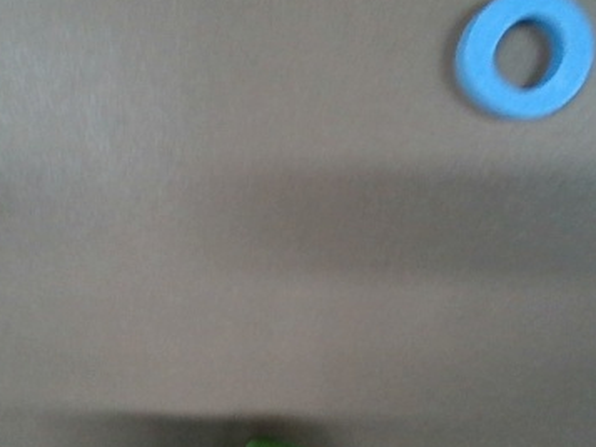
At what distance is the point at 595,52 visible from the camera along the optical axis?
0.182 meters

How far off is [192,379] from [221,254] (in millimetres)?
38

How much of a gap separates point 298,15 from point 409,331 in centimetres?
9.3

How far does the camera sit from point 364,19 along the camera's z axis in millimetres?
178

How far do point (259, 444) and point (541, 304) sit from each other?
90mm

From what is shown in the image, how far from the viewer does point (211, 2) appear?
17.6cm

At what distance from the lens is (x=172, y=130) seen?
0.179 metres

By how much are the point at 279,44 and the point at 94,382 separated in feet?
0.362

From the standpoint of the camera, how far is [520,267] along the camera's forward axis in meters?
0.187

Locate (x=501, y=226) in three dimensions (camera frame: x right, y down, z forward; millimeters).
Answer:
(56, 1, 185)

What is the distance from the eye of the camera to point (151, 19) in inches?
6.92

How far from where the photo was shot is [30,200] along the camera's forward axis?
0.587 ft

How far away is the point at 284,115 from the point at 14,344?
0.337ft

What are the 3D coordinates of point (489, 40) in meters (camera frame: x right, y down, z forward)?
(0.049, -0.046, 0.172)

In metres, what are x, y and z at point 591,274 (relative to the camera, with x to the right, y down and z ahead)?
(0.082, 0.015, 0.188)

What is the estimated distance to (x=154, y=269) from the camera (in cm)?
18.2

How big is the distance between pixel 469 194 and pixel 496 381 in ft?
0.180

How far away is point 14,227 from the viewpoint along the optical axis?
180mm
